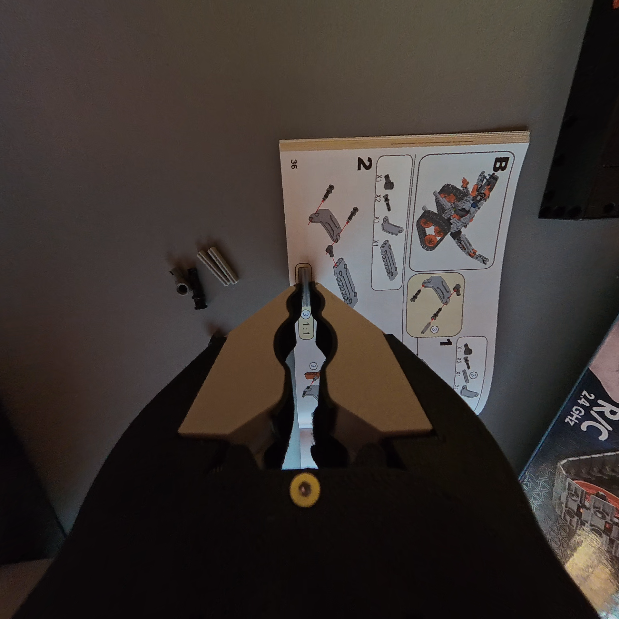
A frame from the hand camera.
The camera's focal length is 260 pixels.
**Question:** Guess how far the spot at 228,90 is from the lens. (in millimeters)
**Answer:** 121 millimeters

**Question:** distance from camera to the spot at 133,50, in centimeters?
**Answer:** 11.5 centimeters

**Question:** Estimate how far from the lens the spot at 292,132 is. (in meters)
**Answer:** 0.128 meters

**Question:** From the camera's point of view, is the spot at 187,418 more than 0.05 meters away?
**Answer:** Yep

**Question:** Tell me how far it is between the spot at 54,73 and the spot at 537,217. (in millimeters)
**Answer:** 251 millimeters

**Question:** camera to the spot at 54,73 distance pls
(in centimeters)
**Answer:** 11.7 centimeters

